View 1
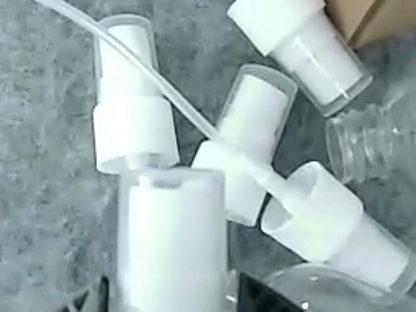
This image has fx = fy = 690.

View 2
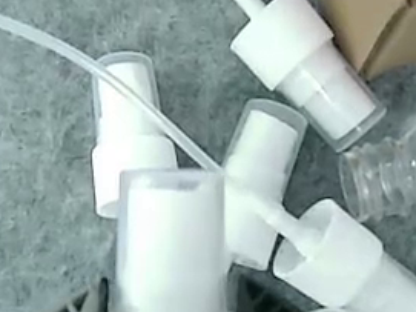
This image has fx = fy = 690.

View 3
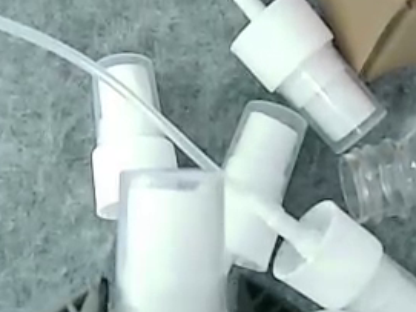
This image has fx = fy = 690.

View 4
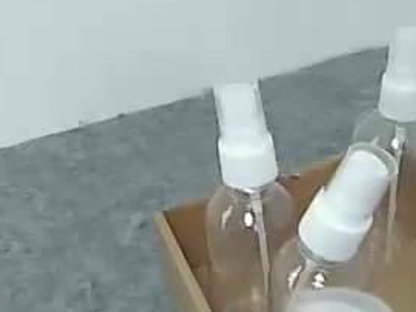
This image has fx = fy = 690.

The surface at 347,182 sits 22.7 centimeters from the camera.
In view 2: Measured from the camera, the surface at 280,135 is 17.0 centimeters away.
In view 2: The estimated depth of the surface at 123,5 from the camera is 19.1 centimeters.
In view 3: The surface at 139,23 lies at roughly 19.0 centimeters from the camera.
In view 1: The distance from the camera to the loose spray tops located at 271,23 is 18.0 centimeters.
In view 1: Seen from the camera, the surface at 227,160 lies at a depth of 17.3 centimeters.
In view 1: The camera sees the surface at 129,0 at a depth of 19.8 centimeters.
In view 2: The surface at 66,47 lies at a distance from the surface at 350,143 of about 7.9 centimeters.
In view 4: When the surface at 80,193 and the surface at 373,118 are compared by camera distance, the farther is the surface at 80,193.
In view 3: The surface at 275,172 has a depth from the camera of 16.7 centimeters.
